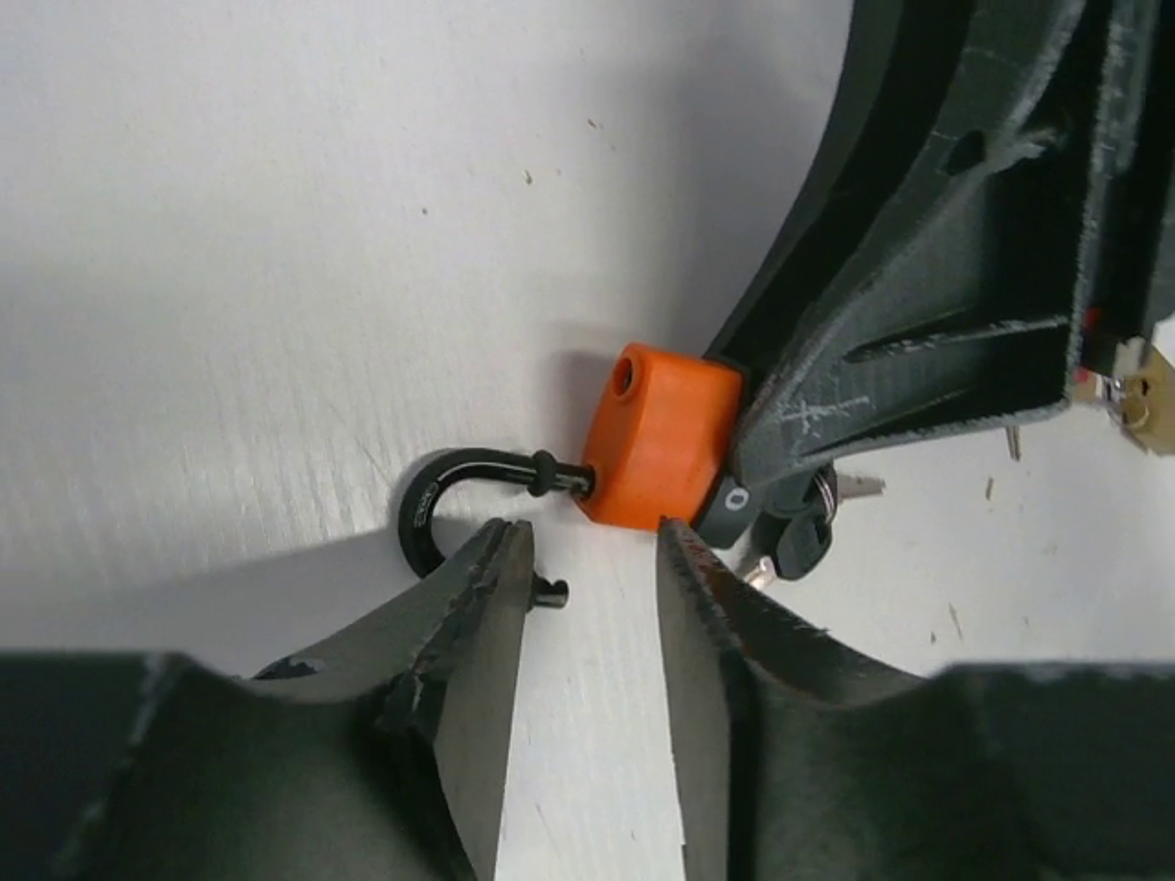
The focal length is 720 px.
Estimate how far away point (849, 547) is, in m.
0.233
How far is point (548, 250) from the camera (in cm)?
17.4
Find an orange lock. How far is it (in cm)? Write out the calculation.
Location: (658, 439)
Edges: (632, 526), (683, 356)
Apparent span = sqrt((683 - 632)**2 + (526 - 356)**2) = 177 px
Real span ~ 4.0 cm
Distance = focal length * real span / apparent span = 720 * 4.0 / 177 = 16.3 cm
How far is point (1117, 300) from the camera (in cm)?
15.8
